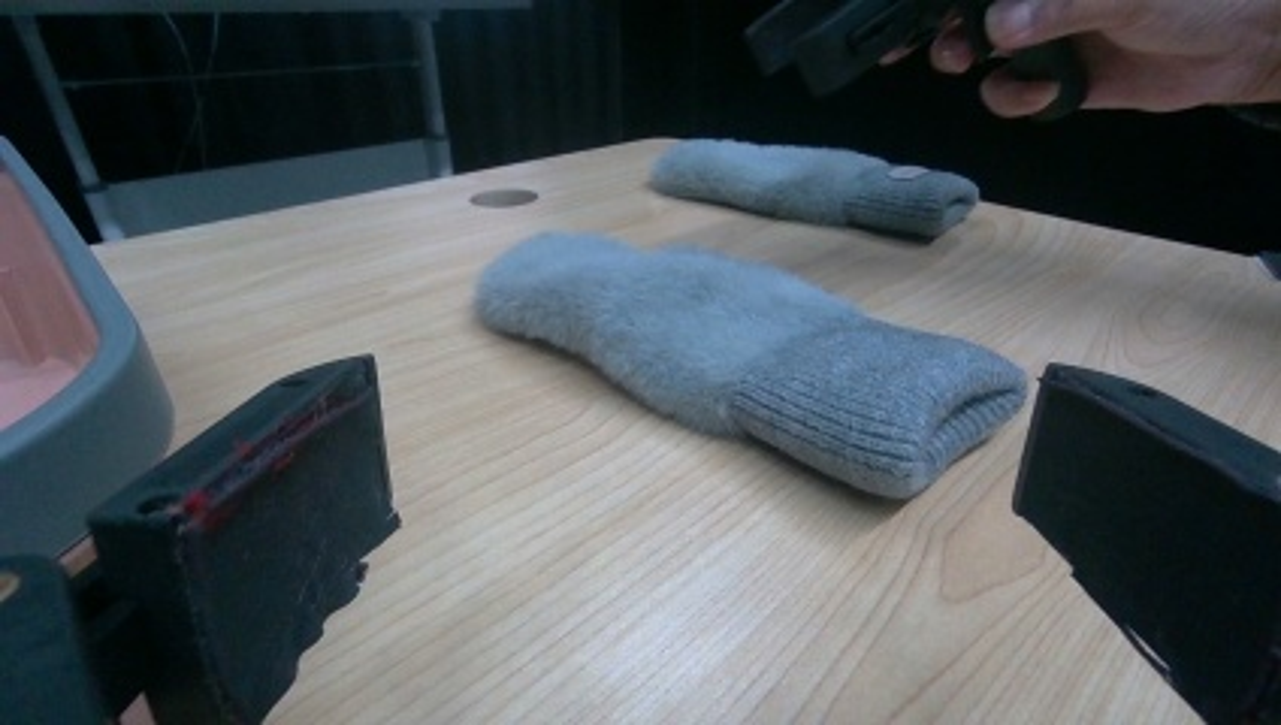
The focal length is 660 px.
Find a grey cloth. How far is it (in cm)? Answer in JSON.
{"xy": [735, 348], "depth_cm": 23.0}
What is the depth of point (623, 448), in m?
0.220
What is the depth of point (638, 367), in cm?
23.8
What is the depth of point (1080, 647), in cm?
15.2
